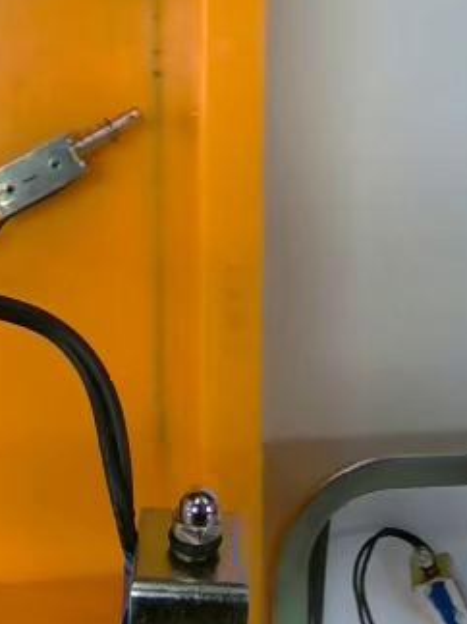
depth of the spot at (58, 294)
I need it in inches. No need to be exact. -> ~10 in.
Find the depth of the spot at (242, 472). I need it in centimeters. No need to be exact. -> ~20 cm.
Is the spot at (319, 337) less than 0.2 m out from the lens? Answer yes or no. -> No.
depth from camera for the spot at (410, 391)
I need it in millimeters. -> ~276 mm.
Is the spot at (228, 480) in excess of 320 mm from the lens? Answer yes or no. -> No.
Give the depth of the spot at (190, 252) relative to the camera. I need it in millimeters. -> ~200 mm.
